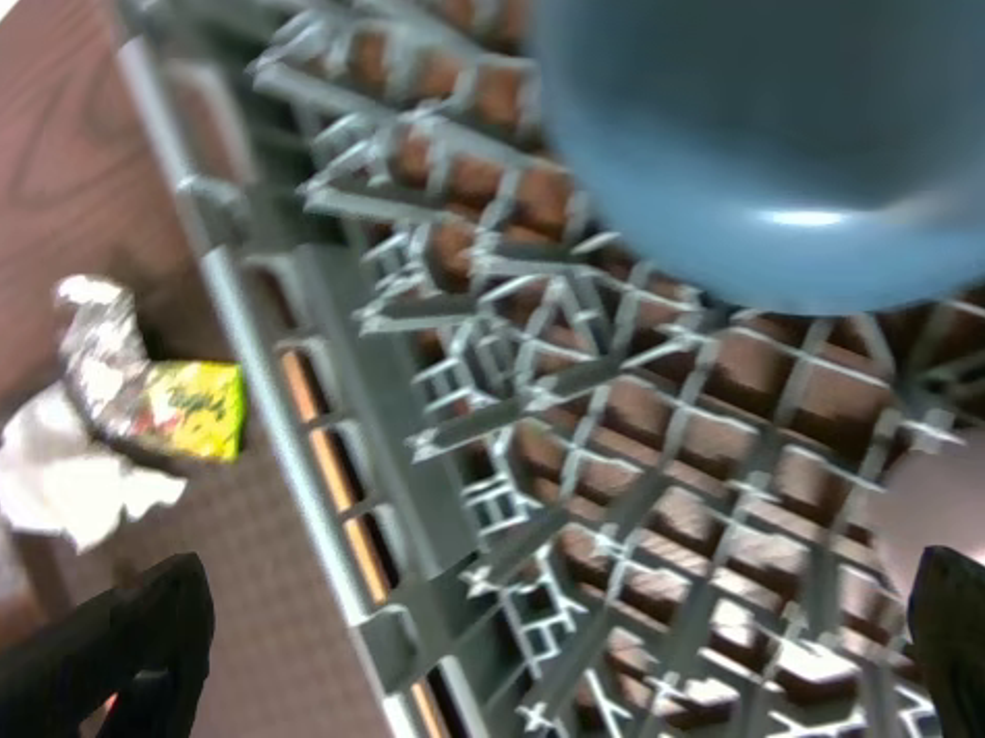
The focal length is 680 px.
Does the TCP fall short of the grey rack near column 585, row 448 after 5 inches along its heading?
yes
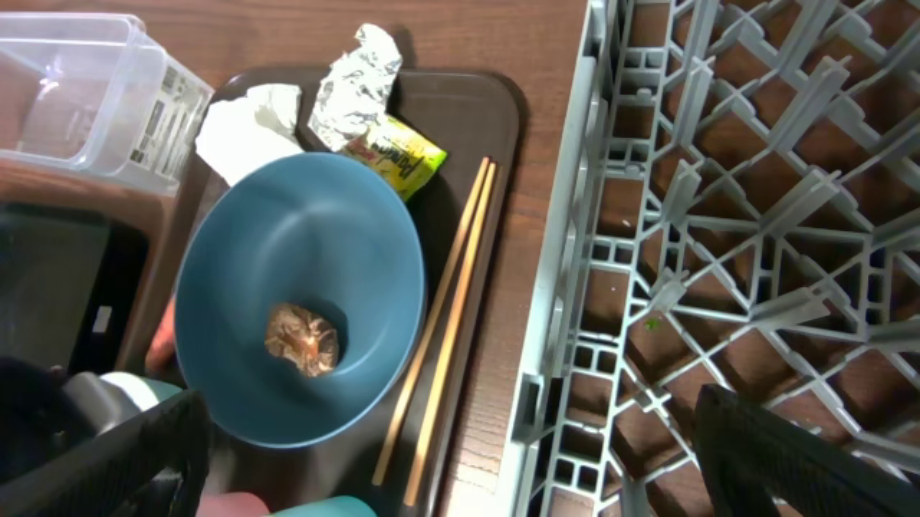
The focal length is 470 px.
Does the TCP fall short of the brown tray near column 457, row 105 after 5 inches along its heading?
yes
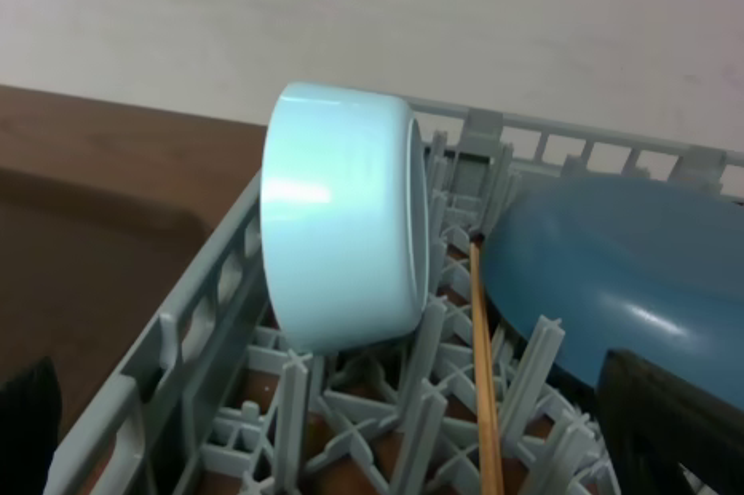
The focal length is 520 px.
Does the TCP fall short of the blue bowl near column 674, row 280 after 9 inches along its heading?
no
